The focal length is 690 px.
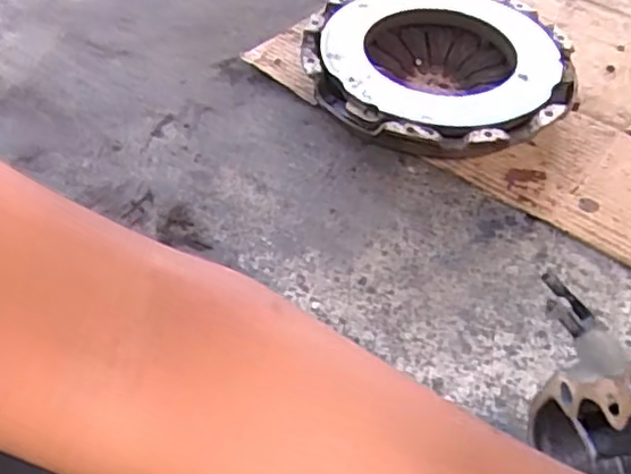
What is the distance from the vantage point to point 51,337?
21.6 centimetres

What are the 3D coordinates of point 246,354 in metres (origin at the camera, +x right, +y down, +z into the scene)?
(-0.023, 0.040, 0.236)

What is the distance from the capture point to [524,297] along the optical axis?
2.084ft

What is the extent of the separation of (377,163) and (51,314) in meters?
0.58

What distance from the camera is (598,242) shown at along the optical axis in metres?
0.68

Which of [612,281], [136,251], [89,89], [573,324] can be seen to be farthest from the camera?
[89,89]

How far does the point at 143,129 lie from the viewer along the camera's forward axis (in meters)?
0.78

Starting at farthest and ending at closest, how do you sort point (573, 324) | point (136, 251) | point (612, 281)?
point (612, 281), point (573, 324), point (136, 251)

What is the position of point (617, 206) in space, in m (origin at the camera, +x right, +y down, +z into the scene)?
(0.310, -0.031, 0.699)

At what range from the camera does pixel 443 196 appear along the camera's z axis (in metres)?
0.72

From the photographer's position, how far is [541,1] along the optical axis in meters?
0.96

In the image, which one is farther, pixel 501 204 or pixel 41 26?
pixel 41 26

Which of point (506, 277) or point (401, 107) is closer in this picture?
point (506, 277)

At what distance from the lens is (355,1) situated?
0.84 meters

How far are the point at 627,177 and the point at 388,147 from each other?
0.843 ft

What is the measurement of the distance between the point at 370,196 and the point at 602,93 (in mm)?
341

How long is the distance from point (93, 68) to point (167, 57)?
91 mm

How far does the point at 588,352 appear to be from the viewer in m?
0.36

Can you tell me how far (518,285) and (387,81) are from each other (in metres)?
0.26

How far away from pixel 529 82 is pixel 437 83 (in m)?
0.12

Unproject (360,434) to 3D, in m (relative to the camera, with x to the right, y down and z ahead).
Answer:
(0.016, 0.069, 0.239)

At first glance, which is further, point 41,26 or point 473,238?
point 41,26

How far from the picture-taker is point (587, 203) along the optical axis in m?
0.70
